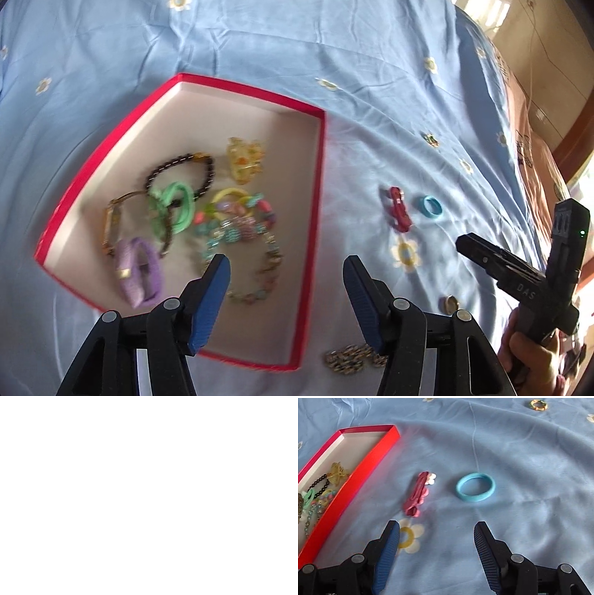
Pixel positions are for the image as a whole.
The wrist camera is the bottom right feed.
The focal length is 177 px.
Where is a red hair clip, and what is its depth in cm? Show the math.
Location: (418, 494)
Opposite edges: (408, 516), (428, 472)
Size in the image = √((428 - 408)² + (516 - 472)²) = 48 px
Actual size ≈ 5.8 cm
Distance from the camera = focal length · actual size / size in the image = 177 · 5.8 / 48 = 21.4 cm
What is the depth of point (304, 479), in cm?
33.1
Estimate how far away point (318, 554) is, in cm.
18.8
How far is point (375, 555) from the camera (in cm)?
7.9
